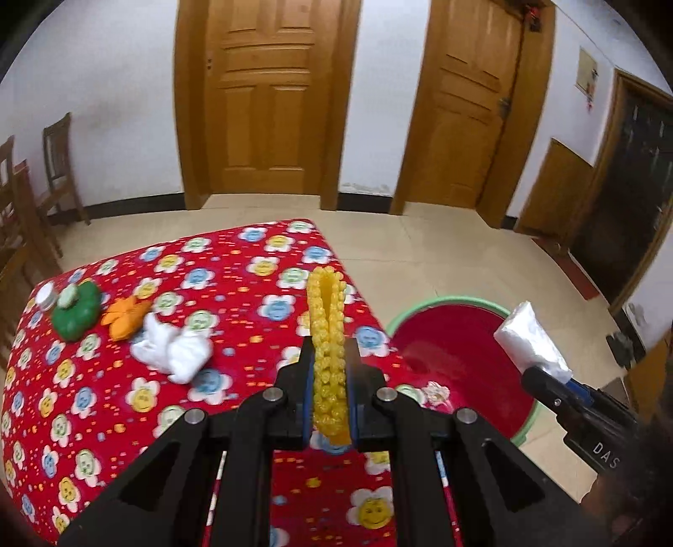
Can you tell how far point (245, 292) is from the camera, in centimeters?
around 28.8 centimetres
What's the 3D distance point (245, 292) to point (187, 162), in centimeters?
around 144.2 centimetres
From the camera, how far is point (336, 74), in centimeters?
around 104.7 centimetres
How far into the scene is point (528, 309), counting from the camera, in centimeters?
around 14.8 centimetres
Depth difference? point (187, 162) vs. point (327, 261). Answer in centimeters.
around 92.8 centimetres
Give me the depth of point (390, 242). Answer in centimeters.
around 141.5 centimetres
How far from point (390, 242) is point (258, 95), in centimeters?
around 118.6 centimetres
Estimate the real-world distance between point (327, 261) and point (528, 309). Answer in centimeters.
around 24.8 centimetres
